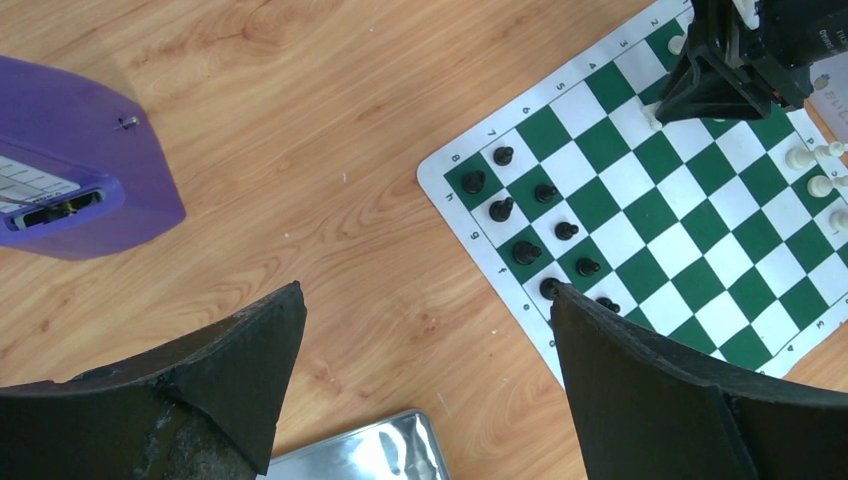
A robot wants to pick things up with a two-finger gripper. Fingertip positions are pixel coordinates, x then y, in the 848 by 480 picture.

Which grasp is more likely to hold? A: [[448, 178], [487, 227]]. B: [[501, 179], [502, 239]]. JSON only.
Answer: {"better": "B", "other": "misses"}

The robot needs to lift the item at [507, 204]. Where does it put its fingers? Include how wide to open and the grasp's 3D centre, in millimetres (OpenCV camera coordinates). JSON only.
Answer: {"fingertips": [[471, 224], [527, 195]], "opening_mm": 53, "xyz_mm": [56, -28, 354]}

